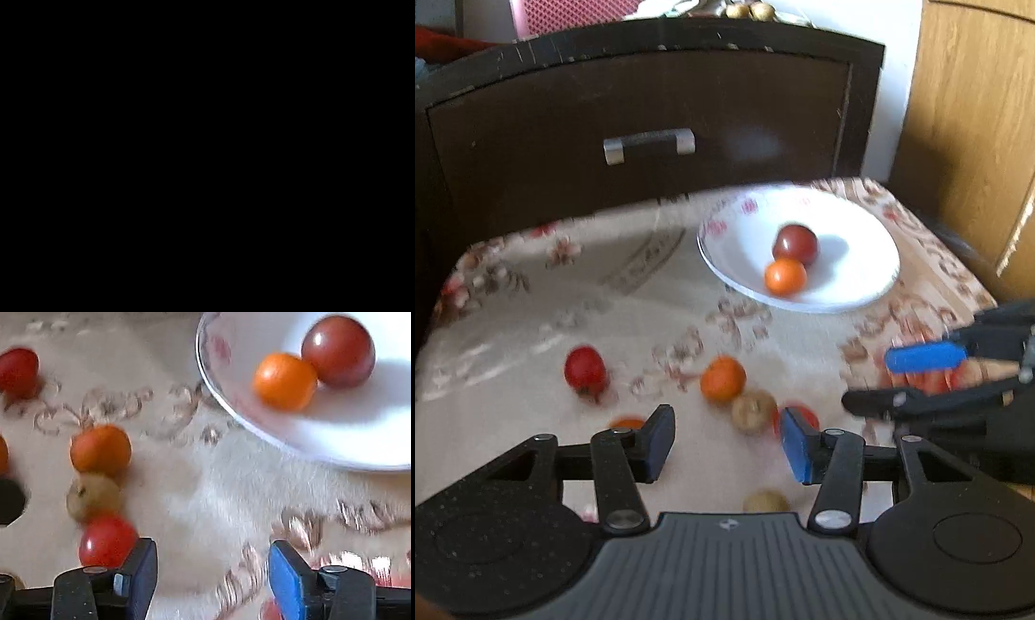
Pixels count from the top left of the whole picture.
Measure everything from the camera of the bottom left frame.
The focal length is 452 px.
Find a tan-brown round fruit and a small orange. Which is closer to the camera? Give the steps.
Tan-brown round fruit: pixel (92, 494), depth ≈ 20.3 cm
Small orange: pixel (284, 381), depth ≈ 23.5 cm
Compare the depths: 20.3 < 23.5
Closer: tan-brown round fruit
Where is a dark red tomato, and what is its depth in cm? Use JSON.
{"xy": [338, 351], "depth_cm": 23.6}
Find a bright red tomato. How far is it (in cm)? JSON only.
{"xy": [108, 540], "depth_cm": 18.5}
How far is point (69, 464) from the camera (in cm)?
24.3
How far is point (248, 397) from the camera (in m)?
0.25
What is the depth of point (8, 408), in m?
0.27
